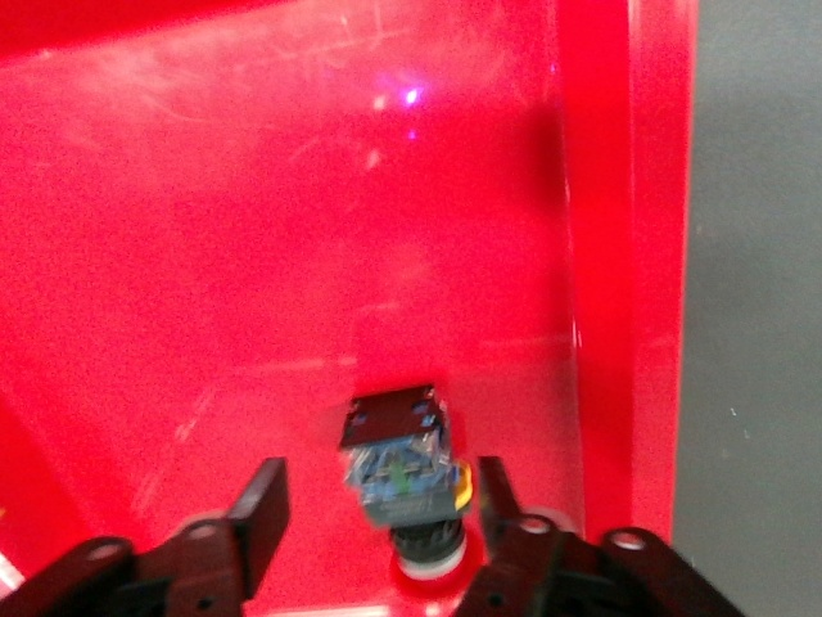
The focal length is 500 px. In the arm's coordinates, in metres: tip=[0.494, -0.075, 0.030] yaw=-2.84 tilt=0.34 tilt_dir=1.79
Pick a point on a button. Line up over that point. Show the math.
Button: at (405, 482)
Spot straight below the gripper: (385, 485)
Error right in the image: about 0.008 m
Error up in the image: about 0.002 m
Image right, in the arm's axes = (cos(yaw), sin(yaw)) = (cos(-2.84), sin(-2.84)) = (-0.955, -0.297)
Image up, in the arm's axes = (-sin(yaw), cos(yaw)) = (0.297, -0.955)
Move = error right * image right + error up * image up = 0.008 * (-0.955, -0.297) + 0.002 * (0.297, -0.955) = (-0.007, -0.004) m
New position = tip + move = (0.494, -0.075) + (-0.007, -0.004) = (0.487, -0.079) m
Length of the move = sqrt((-0.007)^2 + (-0.004)^2) = 0.008 m
Lined up already (within 0.02 m)? 0.008 < 0.02, so yes
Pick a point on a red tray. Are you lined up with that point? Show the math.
Red tray: at (617, 257)
Spot straight below the gripper: (385, 485)
Error right in the image: about 0.069 m
Error up in the image: about 0.080 m
Image right, in the arm's axes = (cos(yaw), sin(yaw)) = (cos(-2.84), sin(-2.84)) = (-0.955, -0.297)
Image up, in the arm's axes = (-sin(yaw), cos(yaw)) = (0.297, -0.955)
Move = error right * image right + error up * image up = 0.069 * (-0.955, -0.297) + 0.080 * (0.297, -0.955) = (-0.042, -0.097) m
New position = tip + move = (0.494, -0.075) + (-0.042, -0.097) = (0.452, -0.172) m
Length of the move = sqrt((-0.042)^2 + (-0.097)^2) = 0.106 m
Lined up (within 0.02 m)? 0.106 >= 0.02, so no
